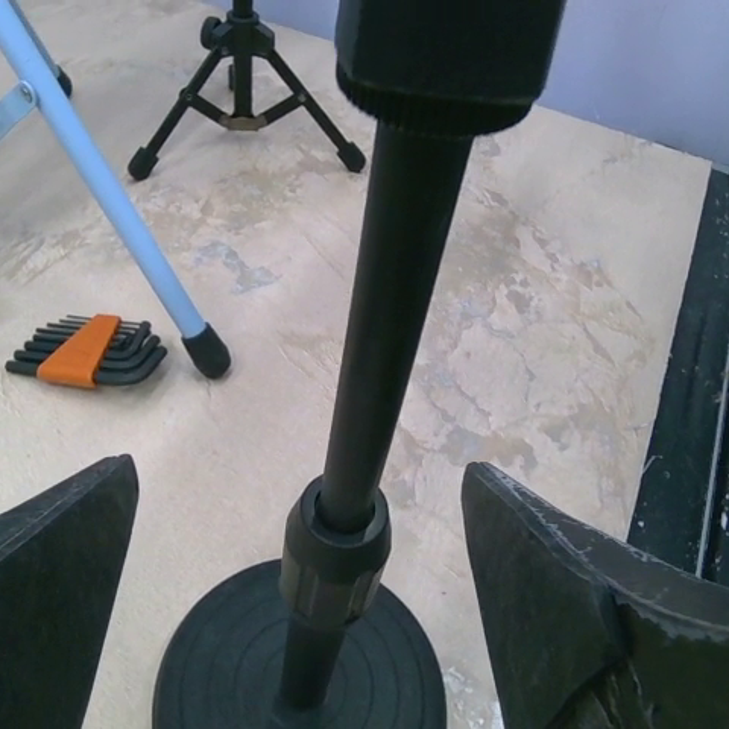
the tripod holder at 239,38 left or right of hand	left
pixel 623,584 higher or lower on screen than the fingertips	lower
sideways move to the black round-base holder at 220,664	left: 33 millimeters
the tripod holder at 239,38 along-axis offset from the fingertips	384 millimeters
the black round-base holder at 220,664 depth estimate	240 millimeters
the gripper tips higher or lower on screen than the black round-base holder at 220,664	higher
